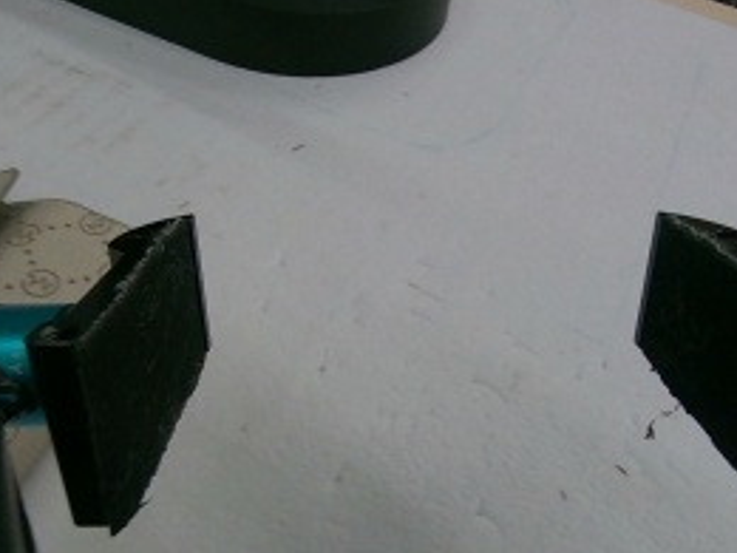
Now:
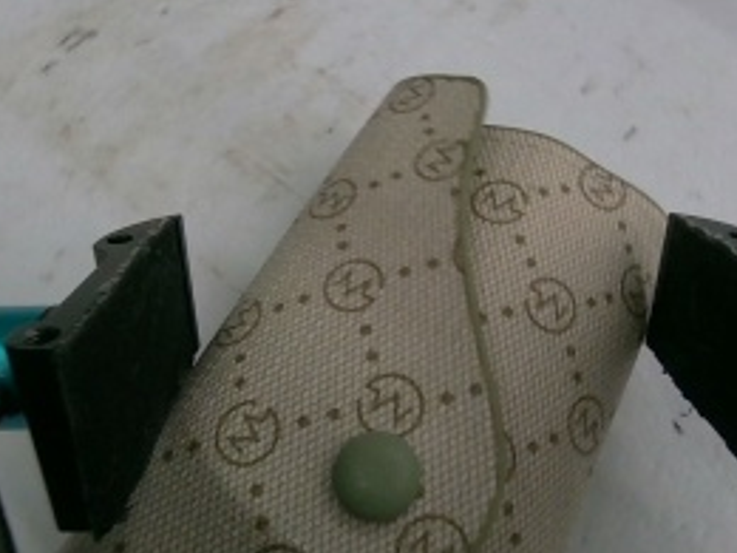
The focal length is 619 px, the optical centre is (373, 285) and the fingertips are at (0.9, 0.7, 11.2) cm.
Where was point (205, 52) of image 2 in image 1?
out of view
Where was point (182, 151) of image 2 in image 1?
out of view
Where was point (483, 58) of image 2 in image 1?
[93, 170]
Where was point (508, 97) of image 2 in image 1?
[103, 192]
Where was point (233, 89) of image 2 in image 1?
out of view
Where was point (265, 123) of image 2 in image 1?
out of view
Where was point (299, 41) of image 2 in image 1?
out of view
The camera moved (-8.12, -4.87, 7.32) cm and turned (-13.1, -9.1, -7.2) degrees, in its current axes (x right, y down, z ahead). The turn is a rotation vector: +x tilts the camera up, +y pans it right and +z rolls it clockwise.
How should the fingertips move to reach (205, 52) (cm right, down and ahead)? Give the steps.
Match in image 1: out of view, so can't triangulate
Estimated depth: about 14.1 cm
Right of the camera = (x - centre x) * depth / focal length = (205 - 373) * 14.1 / 619 = -3.8 cm
Down from the camera = (y - centre y) * depth / focal length = (52 - 285) * 14.1 / 619 = -5.3 cm
From the fingertips = (right, down, depth) - fingertips = (-3.8, -5.3, 14.1) - (0.9, 0.7, 11.2) = (-4.7, -6.0, 2.9) cm
Between the fingers? no
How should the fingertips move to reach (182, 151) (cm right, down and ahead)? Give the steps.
Match in image 1: out of view, so can't triangulate
Estimated depth: about 12.9 cm
Right of the camera = (x - centre x) * depth / focal length = (182 - 373) * 12.9 / 619 = -4.0 cm
Down from the camera = (y - centre y) * depth / focal length = (151 - 285) * 12.9 / 619 = -2.8 cm
From the fingertips = (right, down, depth) - fingertips = (-4.0, -2.8, 12.9) - (0.9, 0.7, 11.2) = (-4.9, -3.5, 1.7) cm
Between the fingers? no
